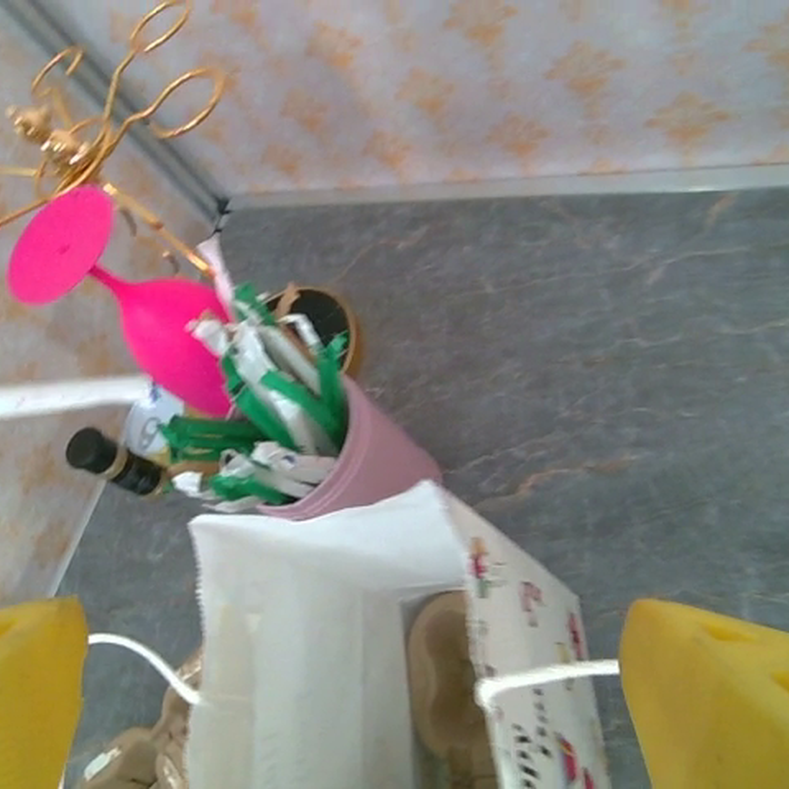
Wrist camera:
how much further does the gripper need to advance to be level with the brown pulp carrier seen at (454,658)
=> 24.3cm forward.
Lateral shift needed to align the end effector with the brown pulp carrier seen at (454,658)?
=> That's 6.8cm right.
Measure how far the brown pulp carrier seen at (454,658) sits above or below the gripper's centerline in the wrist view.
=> Moving 28.2cm down aligns it.
